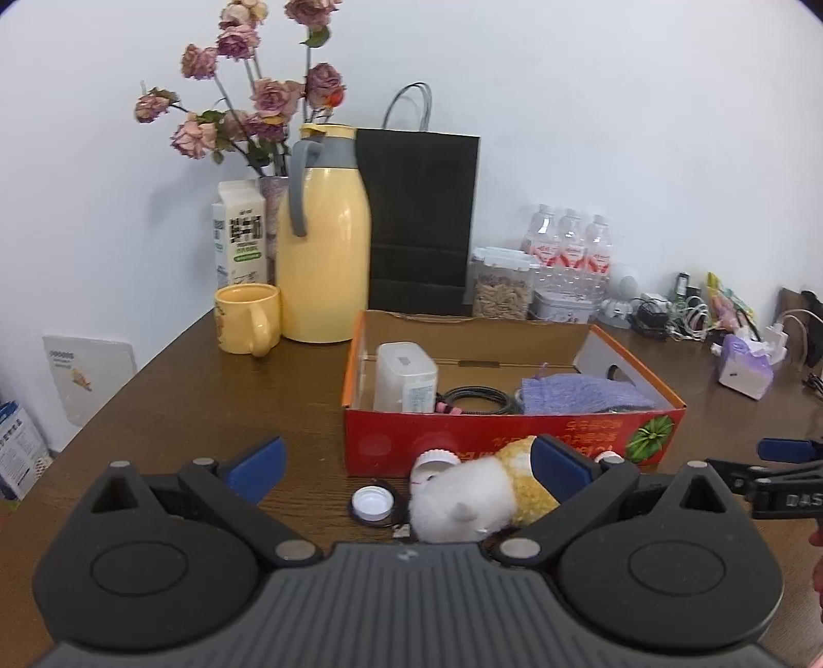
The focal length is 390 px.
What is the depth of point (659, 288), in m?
0.788
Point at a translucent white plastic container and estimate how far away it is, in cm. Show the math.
Position in the image: (407, 378)
Endpoints: (375, 375), (437, 380)
Span in the image = sqrt((437 - 375)**2 + (380 - 375)**2) = 62 px
True span ~ 5.4 cm
Depth = focal length * true span / span in the image = 390 * 5.4 / 62 = 34.0 cm
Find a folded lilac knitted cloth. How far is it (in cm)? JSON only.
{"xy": [582, 393], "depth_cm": 38.4}
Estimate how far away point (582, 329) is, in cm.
51.2
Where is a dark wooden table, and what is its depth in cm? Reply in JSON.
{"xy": [180, 401], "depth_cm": 38.2}
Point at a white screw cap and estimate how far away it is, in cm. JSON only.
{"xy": [372, 501], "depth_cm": 27.5}
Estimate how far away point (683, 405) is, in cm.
31.1
